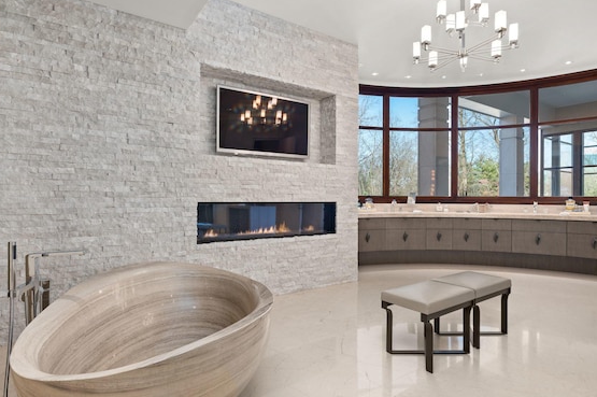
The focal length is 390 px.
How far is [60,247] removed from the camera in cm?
300

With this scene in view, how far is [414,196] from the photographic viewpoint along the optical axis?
20.9 feet

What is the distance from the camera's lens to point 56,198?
3.00 meters

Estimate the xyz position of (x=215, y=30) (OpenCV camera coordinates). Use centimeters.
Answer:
(-80, -162, 380)

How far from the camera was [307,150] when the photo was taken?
4.69 meters

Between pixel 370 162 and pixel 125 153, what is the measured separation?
411cm

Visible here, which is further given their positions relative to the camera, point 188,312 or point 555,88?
point 555,88

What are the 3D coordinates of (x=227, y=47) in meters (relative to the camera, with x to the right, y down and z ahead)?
(-0.70, -1.49, 3.88)

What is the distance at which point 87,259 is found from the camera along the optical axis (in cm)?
312

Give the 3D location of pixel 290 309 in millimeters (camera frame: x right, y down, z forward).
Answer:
(-70, 1057, 3675)

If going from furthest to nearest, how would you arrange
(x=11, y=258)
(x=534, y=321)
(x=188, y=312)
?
1. (x=534, y=321)
2. (x=188, y=312)
3. (x=11, y=258)

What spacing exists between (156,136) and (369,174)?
3.85 m

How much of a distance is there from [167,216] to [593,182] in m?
5.78

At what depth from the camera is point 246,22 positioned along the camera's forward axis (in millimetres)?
4001

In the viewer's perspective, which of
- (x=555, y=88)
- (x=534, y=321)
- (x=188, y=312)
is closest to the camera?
(x=188, y=312)

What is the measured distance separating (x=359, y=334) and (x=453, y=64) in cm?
420

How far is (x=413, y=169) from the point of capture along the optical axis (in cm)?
651

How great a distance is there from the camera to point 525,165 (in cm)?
604

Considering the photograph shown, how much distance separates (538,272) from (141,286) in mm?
5371

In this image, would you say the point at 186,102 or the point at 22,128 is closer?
the point at 22,128

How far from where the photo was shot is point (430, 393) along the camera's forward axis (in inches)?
82.0

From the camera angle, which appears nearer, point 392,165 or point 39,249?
point 39,249

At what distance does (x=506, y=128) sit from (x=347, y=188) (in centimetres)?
325
